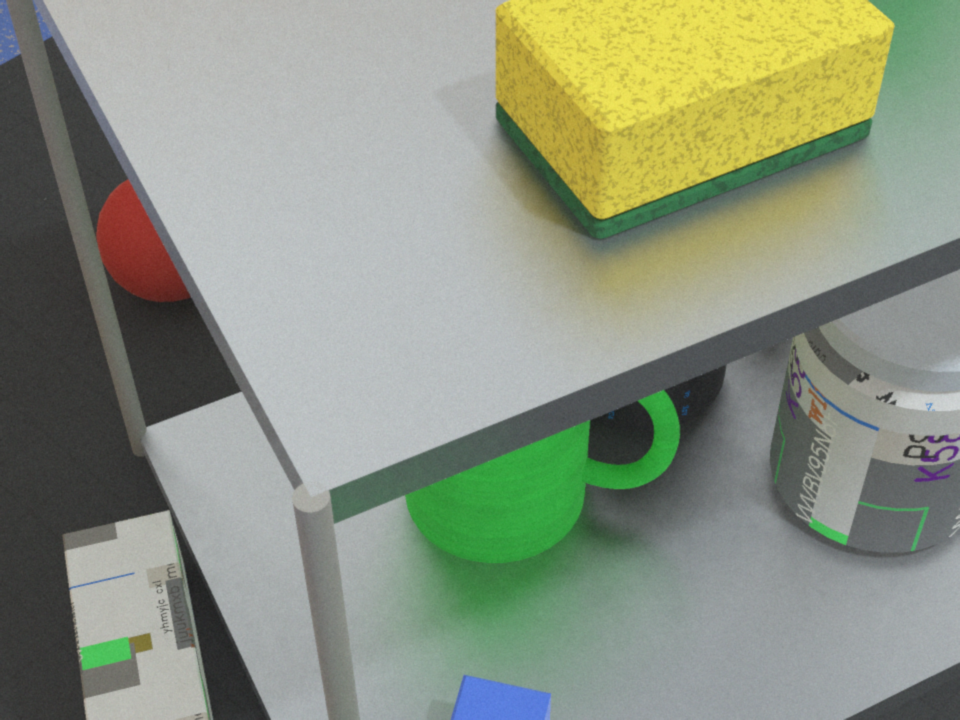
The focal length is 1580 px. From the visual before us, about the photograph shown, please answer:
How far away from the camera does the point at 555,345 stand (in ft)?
1.253

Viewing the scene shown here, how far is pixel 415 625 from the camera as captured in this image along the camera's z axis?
63.9cm

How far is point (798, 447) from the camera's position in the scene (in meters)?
0.642

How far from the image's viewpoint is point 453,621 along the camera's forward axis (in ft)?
2.100

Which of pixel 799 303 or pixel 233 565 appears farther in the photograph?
pixel 233 565

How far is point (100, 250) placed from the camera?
752 mm

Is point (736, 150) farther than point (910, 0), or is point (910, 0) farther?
point (910, 0)

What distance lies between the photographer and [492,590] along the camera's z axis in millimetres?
650

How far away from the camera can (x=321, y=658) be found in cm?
39.9

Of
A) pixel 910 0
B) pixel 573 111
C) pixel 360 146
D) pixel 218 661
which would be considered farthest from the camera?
pixel 218 661

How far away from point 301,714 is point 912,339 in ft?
0.891

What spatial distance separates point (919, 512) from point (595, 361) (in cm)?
30.0

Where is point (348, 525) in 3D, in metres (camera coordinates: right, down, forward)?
(-0.056, 0.070, 0.672)

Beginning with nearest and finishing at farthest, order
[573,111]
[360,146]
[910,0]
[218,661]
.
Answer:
[573,111] < [360,146] < [910,0] < [218,661]

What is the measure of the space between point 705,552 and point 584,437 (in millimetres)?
77

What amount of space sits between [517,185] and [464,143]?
0.87 inches

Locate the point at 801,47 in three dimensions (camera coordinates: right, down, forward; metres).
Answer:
(0.080, -0.078, 0.395)

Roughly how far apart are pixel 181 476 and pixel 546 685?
0.614ft

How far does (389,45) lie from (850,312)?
15.4cm

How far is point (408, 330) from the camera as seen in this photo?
386mm

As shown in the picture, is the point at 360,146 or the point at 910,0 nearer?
the point at 360,146

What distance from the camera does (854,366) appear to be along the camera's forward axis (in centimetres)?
59.2

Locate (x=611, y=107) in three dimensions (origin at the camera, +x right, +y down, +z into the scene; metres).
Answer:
(0.032, -0.061, 0.381)
